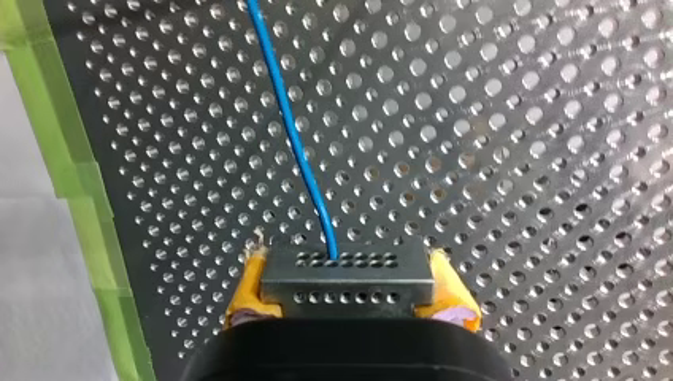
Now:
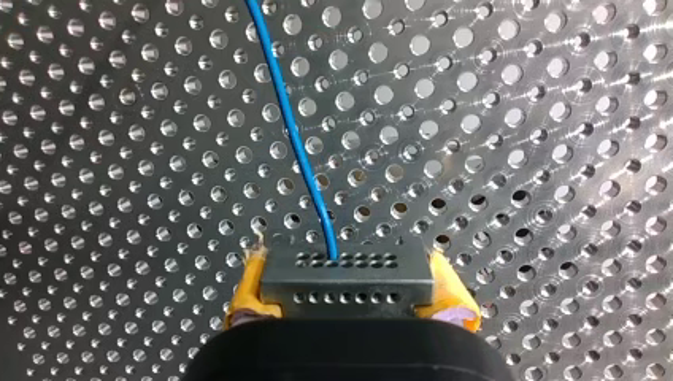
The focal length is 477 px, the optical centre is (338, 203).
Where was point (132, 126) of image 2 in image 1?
[284, 180]
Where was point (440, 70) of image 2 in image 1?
[551, 134]
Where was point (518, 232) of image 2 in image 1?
[620, 266]
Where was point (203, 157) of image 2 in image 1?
[342, 205]
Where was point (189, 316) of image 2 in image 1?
hidden
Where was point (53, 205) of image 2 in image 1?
[215, 242]
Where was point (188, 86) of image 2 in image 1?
[331, 149]
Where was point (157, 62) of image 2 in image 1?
[307, 130]
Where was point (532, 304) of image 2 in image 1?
[632, 327]
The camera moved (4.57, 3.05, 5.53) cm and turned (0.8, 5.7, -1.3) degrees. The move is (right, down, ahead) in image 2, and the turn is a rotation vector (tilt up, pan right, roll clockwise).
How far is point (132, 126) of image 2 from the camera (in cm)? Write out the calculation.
In image 1: (284, 180)
Lens distortion: small
Corrected for the turn = (284, 180) rotated by (-0.8, -5.7, 1.3) degrees = (236, 185)
Shift in x = 236 - 132 = 104 px
Pixels from centre = 236 - 338 = -102 px
Depth = (focal length * move right - pixels from centre * move ahead) / shift = (477 * 4.57 - (-102) * 5.53) / 104 = (2179.89 - (-564.06)) / 104 = 2743.95 / 104 = 26.4 cm
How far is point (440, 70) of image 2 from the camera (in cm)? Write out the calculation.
In image 1: (551, 134)
Lens distortion: small
Corrected for the turn = (551, 134) rotated by (-0.8, -5.7, 1.3) degrees = (497, 147)
Shift in y = 147 - 70 = 77 px
Pixels from centre = 147 - 203 = -56 px
Depth = (focal length * move down - pixels from centre * move ahead) / shift = (477 * 3.05 - (-56) * 5.53) / 77 = (1454.85 - (-309.68)) / 77 = 1764.53 / 77 = 22.9 cm
